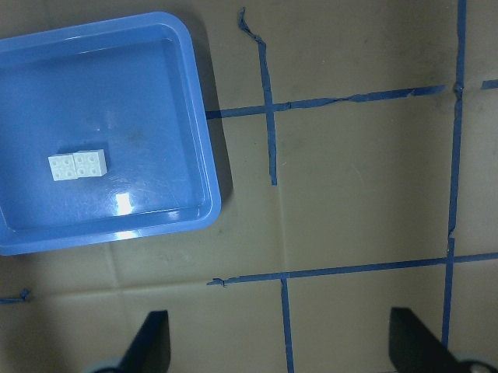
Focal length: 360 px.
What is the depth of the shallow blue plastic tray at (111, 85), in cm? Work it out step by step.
True span ≈ 26.6 cm
Opposite edges: (81, 26), (112, 240)
Span in the image = √((112 - 81)² + (240 - 26)²) = 216 px
Distance from the camera = focal length × true span / span in the image = 360 × 26.6 / 216 = 44.3 cm
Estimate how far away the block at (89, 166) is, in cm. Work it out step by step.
True span ≈ 3.3 cm
Opposite edges: (88, 151), (91, 176)
Span in the image = √((91 - 88)² + (176 - 151)²) = 25 px
Distance from the camera = focal length × true span / span in the image = 360 × 3.3 / 25 = 47.5 cm
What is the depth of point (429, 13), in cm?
42.4
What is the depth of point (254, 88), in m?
0.45
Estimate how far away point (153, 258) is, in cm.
52.2
